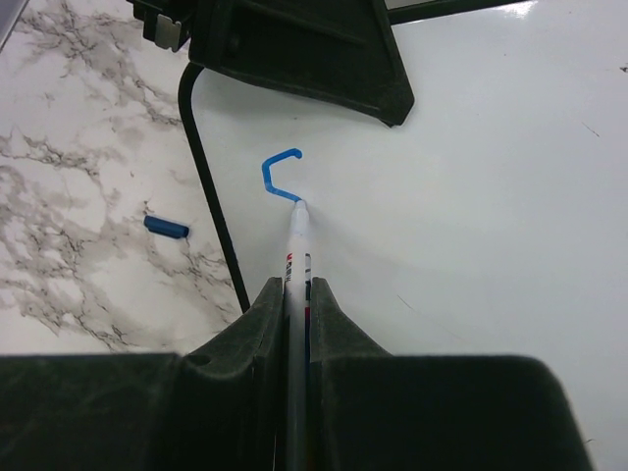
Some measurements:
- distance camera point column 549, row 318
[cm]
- 20.1 centimetres
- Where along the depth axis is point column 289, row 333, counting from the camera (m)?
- 0.098 metres
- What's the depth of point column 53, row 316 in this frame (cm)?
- 36.5 centimetres
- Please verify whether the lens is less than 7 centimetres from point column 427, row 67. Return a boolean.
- false
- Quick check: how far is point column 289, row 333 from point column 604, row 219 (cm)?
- 16.1 centimetres
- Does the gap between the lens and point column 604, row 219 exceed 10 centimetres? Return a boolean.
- true
